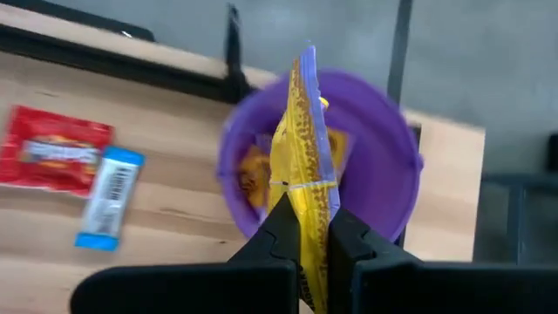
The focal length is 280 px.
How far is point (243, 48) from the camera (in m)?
1.19
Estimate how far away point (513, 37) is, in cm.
154.0
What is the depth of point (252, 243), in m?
0.07
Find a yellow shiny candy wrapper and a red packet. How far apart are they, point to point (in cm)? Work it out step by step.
Yellow shiny candy wrapper: pixel (301, 161), depth ≈ 8.8 cm
Red packet: pixel (55, 143), depth ≈ 25.8 cm
Offset in the image plane ≈ 21.7 cm
Depth offset = 25.8 - 8.8 = 17.0 cm
Total distance = √(offset in the image plane² + depth offset²) = √(21.7² + 17.0²) = 27.6 cm
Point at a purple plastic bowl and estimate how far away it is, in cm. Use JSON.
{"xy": [378, 188], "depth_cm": 24.6}
